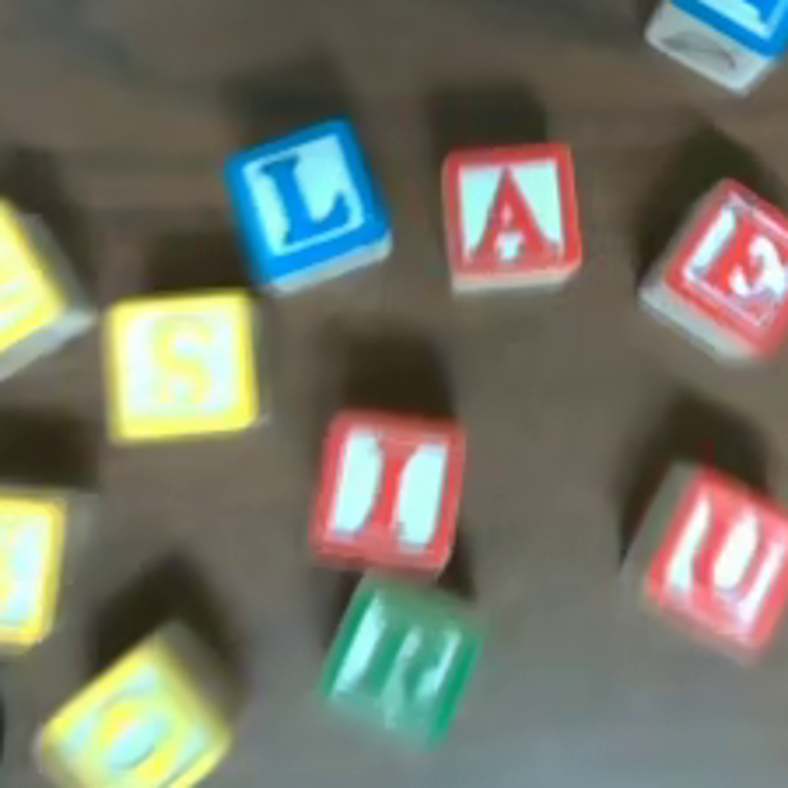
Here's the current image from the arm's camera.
- Is the blue block located at (306, 208) too broad to fit between fingers with a 7 cm opening?
= no
- Direction check: does moving the yellow block located at (183, 337) to the green block located at (408, 639) mean going left or right in the image?
= right
- Looking at this image, is the blue block located at (306, 208) placed to the right or the left of the yellow block located at (183, 337)?
= right
- Down or up: in the picture, where is the blue block located at (306, 208) compared with the green block located at (408, 639)?
= up
- Estimate the width of the yellow block located at (183, 337): is it above 1.4 cm?
= yes
- What vertical direction in the picture is the yellow block located at (183, 337) from the blue block located at (306, 208), up or down?
= down
